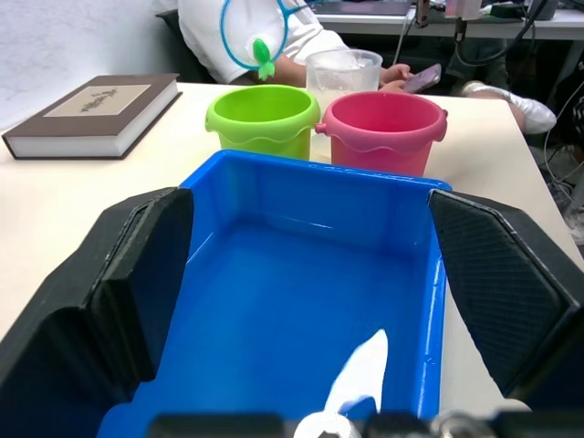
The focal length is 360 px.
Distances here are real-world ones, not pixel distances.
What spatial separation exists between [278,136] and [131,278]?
273mm

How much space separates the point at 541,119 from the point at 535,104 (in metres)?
0.04

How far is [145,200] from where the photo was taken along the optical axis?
0.249 ft

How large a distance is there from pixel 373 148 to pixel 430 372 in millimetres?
205

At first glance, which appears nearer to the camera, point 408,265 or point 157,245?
point 157,245

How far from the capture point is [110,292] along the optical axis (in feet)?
0.19

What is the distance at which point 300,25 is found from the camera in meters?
1.01

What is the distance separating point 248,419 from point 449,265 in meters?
0.06

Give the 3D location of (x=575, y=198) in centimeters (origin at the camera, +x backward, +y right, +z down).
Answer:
(-122.1, 98.5, -6.5)

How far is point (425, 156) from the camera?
30.8cm

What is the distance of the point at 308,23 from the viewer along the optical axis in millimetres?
1024

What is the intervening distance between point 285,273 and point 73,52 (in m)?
0.68

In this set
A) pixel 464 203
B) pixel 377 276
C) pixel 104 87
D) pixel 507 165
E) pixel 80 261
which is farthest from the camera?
pixel 104 87

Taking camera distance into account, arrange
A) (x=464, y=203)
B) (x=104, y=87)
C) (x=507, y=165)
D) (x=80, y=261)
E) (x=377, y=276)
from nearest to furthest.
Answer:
(x=80, y=261)
(x=464, y=203)
(x=377, y=276)
(x=507, y=165)
(x=104, y=87)

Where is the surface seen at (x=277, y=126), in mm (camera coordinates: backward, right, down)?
(-317, -12, -80)

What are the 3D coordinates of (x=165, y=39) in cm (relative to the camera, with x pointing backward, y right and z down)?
(-93.2, -33.0, -46.6)

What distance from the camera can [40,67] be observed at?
2.070 ft

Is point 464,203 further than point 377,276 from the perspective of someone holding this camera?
No

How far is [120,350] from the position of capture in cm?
6.1

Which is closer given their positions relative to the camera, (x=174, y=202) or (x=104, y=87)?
(x=174, y=202)

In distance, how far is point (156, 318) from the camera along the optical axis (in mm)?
69

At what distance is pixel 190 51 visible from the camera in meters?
1.01

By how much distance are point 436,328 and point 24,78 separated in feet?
2.47
